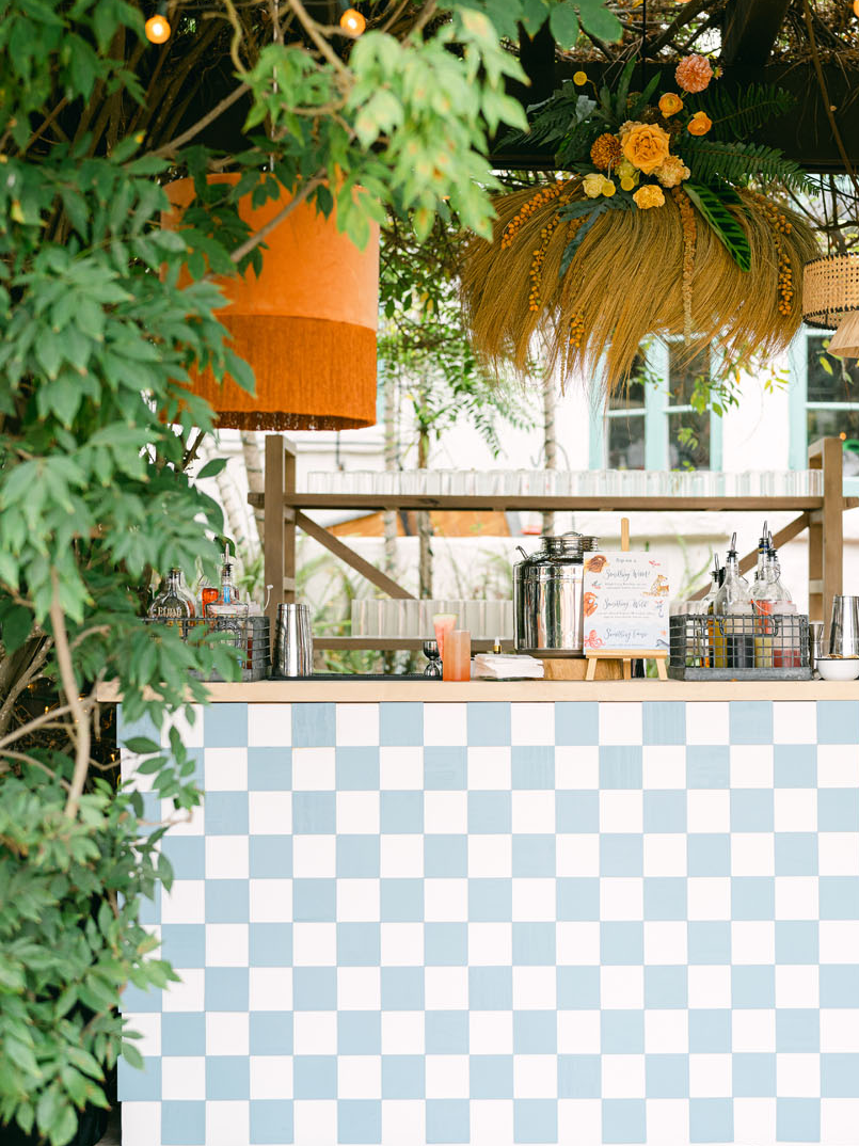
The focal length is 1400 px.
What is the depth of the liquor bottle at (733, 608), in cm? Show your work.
Opposite edges: (735, 533), (738, 668)
Real size ≈ 31.0 cm
Size in pixels = √((738 - 735)² + (668 - 533)²) = 135 px
Distance from the camera = focal length × real size / size in pixels = 1400 × 31.0 / 135 = 321.5 cm
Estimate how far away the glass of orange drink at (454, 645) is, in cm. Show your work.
Opposite edges: (456, 616), (456, 681)
Real size ≈ 14.7 cm
Size in pixels = 681 - 616 = 65 px
Distance from the camera = focal length × real size / size in pixels = 1400 × 14.7 / 65 = 316.6 cm
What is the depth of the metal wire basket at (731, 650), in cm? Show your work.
Opposite edges: (670, 647), (809, 647)
Real size ≈ 31.9 cm
Size in pixels = 809 - 670 = 139 px
Distance from the camera = focal length × real size / size in pixels = 1400 × 31.9 / 139 = 321.3 cm
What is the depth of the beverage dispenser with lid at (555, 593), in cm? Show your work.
Opposite edges: (569, 532), (554, 651)
Real size ≈ 32.4 cm
Size in pixels = √((569 - 554)² + (651 - 532)²) = 120 px
Distance from the camera = focal length × real size / size in pixels = 1400 × 32.4 / 120 = 378.0 cm
